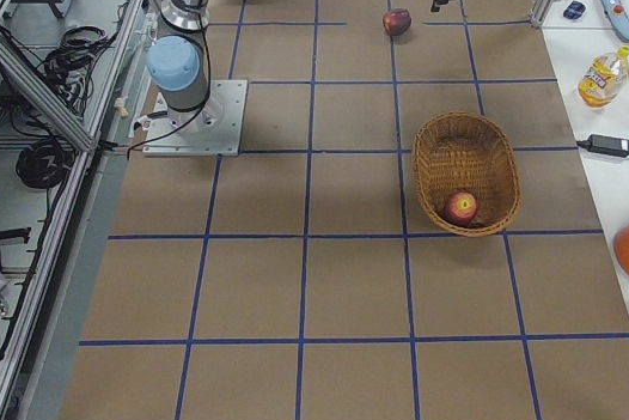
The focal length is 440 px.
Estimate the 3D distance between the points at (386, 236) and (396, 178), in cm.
16.0
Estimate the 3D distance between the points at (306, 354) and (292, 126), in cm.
59.4
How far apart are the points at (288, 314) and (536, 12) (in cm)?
115.2
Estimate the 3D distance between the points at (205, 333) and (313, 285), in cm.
25.3
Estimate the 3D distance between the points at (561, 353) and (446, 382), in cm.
25.3
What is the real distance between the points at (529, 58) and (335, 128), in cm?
63.7
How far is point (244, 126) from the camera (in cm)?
121.6
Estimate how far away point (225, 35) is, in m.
1.394
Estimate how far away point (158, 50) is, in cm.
103.3
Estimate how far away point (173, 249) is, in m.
1.050
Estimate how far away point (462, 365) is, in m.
0.919
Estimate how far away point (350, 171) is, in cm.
115.2
